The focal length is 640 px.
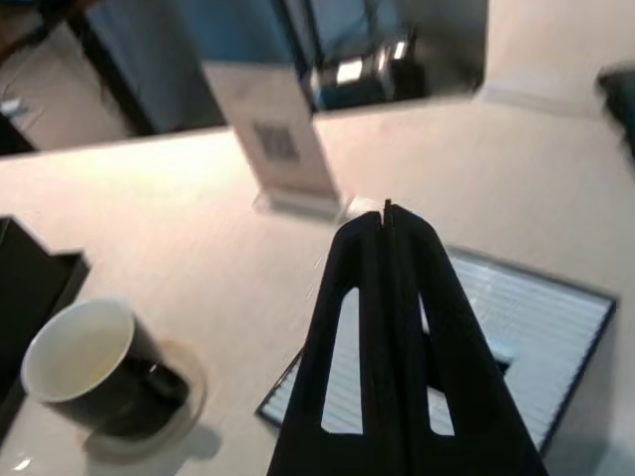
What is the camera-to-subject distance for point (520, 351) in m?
0.303

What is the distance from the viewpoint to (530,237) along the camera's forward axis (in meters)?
0.531

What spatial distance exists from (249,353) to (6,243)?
25.0cm

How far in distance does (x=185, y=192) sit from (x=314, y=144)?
20.7 cm

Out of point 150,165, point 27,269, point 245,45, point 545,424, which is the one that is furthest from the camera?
point 245,45

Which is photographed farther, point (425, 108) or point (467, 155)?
point (425, 108)

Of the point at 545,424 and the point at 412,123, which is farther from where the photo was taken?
the point at 412,123

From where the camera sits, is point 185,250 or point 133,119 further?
point 133,119

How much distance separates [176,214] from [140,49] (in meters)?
1.481

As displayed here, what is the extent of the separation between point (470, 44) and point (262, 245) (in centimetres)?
137.1

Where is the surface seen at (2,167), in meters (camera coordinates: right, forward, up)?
(-0.427, 0.874, 0.095)

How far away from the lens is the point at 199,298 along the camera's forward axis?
60.6 centimetres

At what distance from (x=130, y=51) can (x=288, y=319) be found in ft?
5.568

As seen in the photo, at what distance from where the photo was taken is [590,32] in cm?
69.3

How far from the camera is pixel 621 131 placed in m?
0.578

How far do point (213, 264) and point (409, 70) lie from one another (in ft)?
4.211

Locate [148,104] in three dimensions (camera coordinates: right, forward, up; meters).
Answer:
(-0.570, 2.168, 0.449)

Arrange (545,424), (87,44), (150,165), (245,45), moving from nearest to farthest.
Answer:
(545,424) → (150,165) → (87,44) → (245,45)

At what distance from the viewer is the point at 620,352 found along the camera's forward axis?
44.2 cm

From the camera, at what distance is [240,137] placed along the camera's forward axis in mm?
618

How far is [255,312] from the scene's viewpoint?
22.56 inches

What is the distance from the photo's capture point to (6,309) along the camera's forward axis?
58.8 centimetres

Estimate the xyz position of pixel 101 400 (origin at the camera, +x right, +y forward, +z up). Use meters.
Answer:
(-0.154, 0.454, -0.116)
